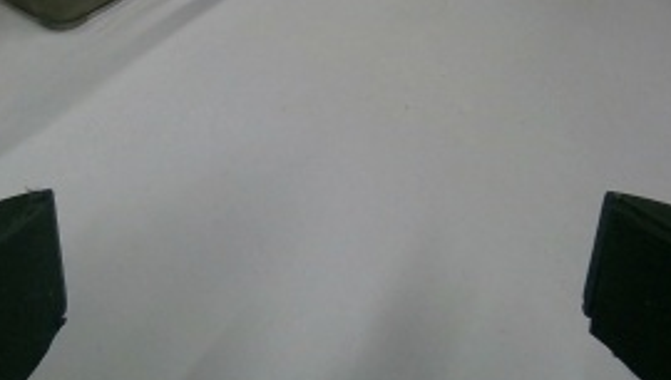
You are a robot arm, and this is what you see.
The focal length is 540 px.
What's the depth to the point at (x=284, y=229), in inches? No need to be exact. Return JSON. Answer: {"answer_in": 6}
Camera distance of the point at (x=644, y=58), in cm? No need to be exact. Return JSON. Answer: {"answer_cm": 27}
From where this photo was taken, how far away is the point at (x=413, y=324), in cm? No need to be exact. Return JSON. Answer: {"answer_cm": 15}
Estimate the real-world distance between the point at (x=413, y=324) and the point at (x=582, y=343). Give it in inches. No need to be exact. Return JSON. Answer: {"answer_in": 2}
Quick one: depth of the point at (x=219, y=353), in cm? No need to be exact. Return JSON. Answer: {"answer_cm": 14}
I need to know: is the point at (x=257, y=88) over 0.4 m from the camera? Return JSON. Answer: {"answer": false}
